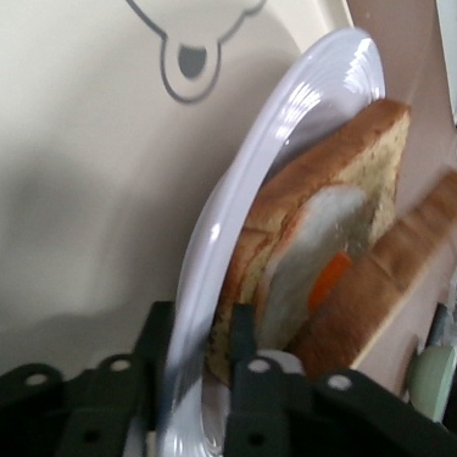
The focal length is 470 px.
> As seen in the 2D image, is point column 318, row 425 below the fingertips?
yes
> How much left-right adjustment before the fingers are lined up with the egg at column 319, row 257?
0.048 m right
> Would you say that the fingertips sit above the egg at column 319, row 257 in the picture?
no
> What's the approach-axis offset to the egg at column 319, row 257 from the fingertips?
around 0.041 m
